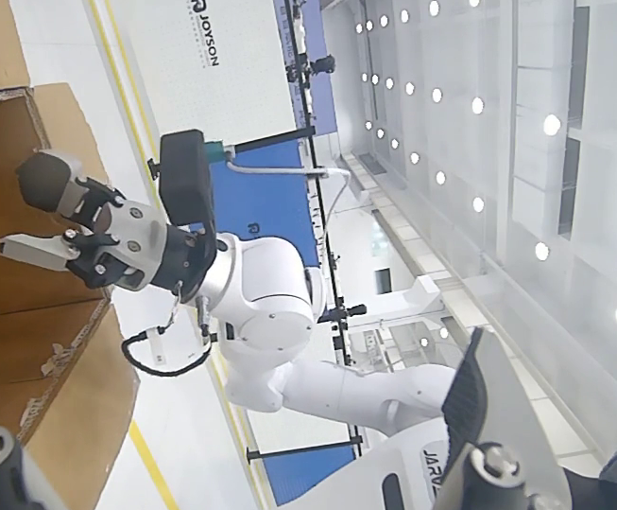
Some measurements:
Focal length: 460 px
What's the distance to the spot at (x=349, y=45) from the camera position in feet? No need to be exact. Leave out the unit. 27
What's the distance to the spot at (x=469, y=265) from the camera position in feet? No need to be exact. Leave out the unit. 25
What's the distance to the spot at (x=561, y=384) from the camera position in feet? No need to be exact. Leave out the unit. 20
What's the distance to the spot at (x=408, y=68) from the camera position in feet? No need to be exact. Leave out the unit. 27
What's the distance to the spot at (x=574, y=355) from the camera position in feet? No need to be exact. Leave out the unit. 19
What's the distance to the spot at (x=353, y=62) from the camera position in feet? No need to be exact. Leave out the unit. 27
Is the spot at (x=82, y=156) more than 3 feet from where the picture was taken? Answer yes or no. No
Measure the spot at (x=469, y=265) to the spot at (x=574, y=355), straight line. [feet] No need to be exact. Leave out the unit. 7
